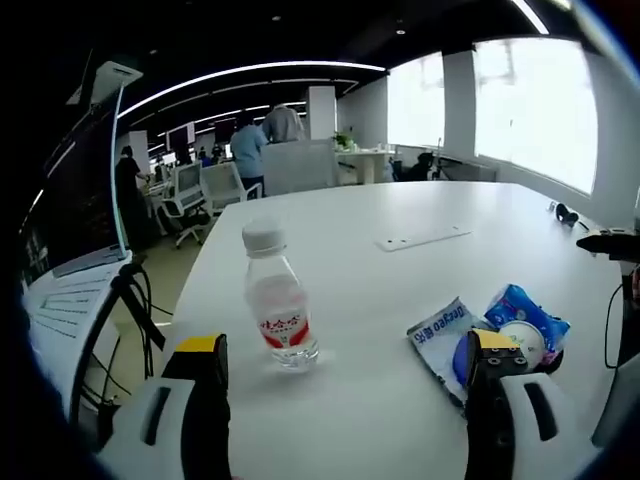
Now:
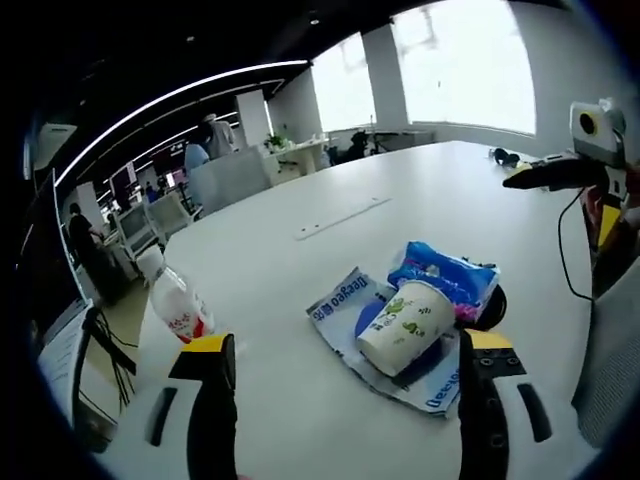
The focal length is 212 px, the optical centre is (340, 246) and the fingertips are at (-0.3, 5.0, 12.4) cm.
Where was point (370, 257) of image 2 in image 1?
[460, 288]
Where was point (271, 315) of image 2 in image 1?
[362, 325]
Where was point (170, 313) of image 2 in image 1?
[272, 309]
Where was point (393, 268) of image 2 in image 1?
[490, 305]
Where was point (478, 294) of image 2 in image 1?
[554, 342]
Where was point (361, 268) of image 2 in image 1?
[461, 298]
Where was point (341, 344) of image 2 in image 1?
[442, 370]
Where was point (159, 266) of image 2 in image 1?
[274, 247]
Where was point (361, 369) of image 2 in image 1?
[462, 397]
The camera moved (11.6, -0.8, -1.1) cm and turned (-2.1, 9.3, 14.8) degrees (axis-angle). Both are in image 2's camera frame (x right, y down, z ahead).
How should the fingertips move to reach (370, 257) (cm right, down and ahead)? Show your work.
Same point in image 1: (460, 288)
Lens distortion: too large to triangulate
Depth: about 37.7 cm
Right of the camera = (x - centre x) * depth / focal length = (370 - 340) * 37.7 / 212 = 5.3 cm
Down from the camera = (y - centre y) * depth / focal length = (257 - 246) * 37.7 / 212 = 2.0 cm
Offset = (right, down, depth) - fingertips = (5.3, 2.0, 37.7) - (-0.3, 5.0, 12.4) = (5.6, -3.0, 25.3) cm
Between the fingers? no
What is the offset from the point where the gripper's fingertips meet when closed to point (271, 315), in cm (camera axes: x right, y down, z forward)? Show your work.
Same point in image 1: (362, 325)
Lens distortion: too large to triangulate
Depth: about 29.7 cm
Right of the camera: about -10.4 cm
Down from the camera: about 10.5 cm
Offset = (right, down, depth) - fingertips = (-10.4, 10.5, 29.7) - (-0.3, 5.0, 12.4) = (-10.1, 5.5, 17.3) cm
Between the fingers? no
